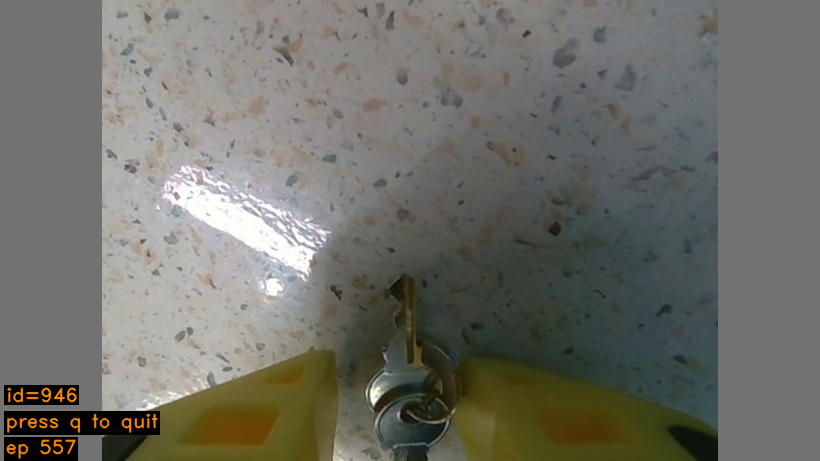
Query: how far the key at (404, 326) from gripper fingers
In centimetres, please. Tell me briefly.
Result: About 1.1 cm straight-line.
